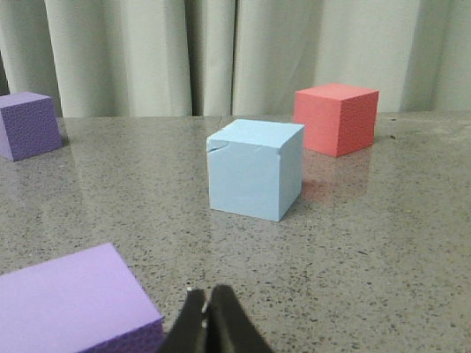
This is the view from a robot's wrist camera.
Thinking about the light purple cube at [63, 330], would the smooth pink cube at [338, 112] need to go farther away from the camera or closer to the camera to end up in the same spot? Answer: Closer.
Direction check: does moving the light purple cube at [63, 330] to the smooth pink cube at [338, 112] mean going left or right in the image? Answer: Right.
Check this for me: is the smooth pink cube at [338, 112] narrower than 100 millimetres? Answer yes or no. Answer: Yes.
